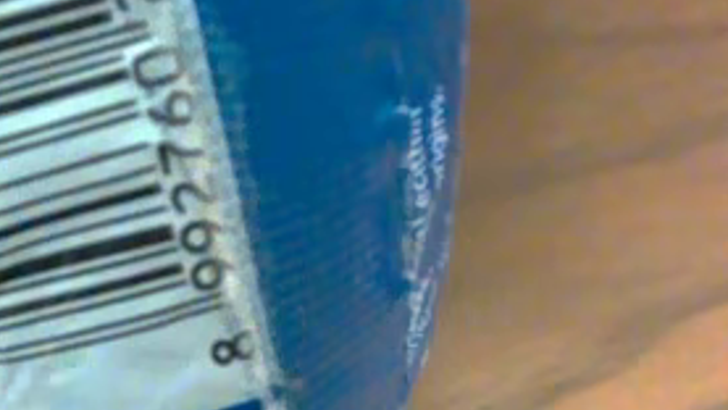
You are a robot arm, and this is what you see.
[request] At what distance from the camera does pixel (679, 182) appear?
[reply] Roughly 124 millimetres
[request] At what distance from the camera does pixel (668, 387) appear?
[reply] Roughly 136 millimetres
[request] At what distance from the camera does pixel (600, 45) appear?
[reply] Roughly 109 millimetres
